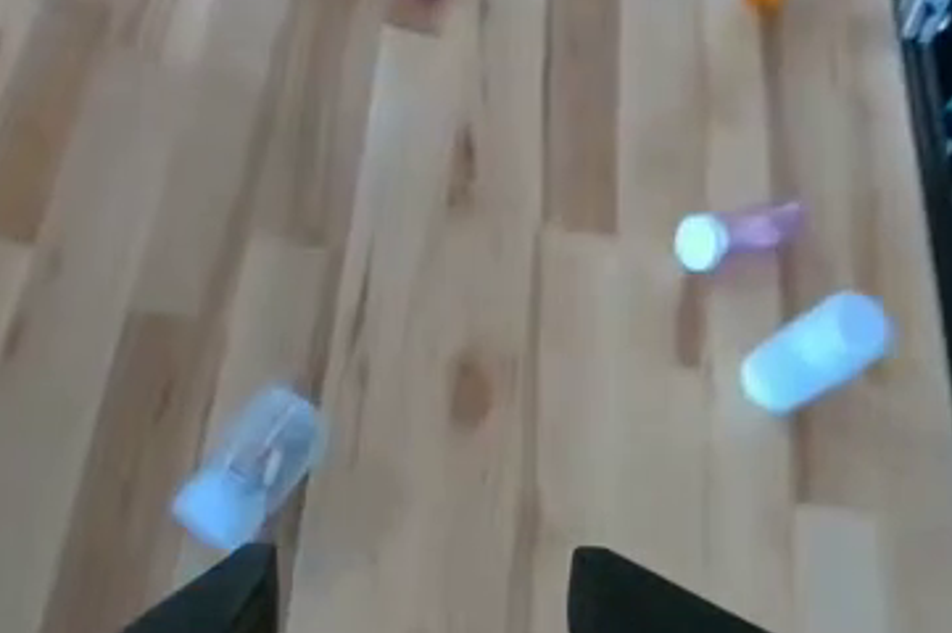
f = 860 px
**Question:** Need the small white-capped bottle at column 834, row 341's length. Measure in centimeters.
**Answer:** I make the small white-capped bottle at column 834, row 341 about 6.8 cm.

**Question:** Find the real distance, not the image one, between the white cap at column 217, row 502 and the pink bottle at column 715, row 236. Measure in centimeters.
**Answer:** That's roughly 27.2 cm.

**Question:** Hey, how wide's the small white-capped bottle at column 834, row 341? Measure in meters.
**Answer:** The small white-capped bottle at column 834, row 341: about 0.034 m.

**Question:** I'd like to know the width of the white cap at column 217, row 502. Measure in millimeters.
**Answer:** Just about 32 mm.

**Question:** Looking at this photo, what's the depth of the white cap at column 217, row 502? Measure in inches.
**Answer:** I'd say 12.3 in.

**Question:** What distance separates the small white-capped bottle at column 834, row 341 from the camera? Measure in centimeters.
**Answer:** 35.6 cm or so.

